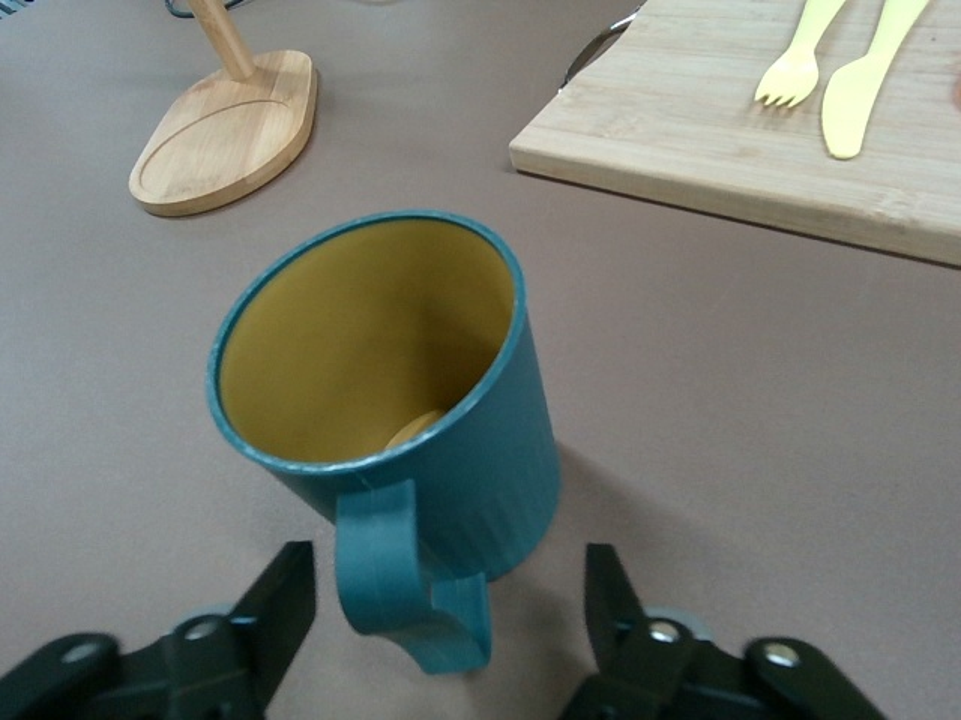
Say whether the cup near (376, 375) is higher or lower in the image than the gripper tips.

Higher

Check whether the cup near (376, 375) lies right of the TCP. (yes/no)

No

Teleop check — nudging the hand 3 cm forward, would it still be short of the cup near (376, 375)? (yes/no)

Yes

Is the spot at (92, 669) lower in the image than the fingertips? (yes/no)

Yes

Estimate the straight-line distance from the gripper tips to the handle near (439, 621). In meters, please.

0.037

